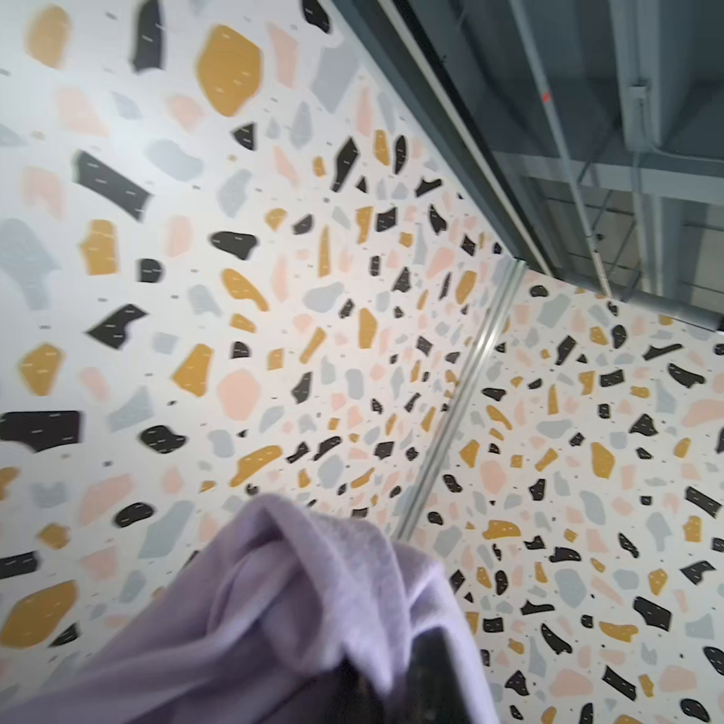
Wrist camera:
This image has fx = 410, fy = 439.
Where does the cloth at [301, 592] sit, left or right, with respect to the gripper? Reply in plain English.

The cloth at [301, 592] is positioned to the gripper's left.

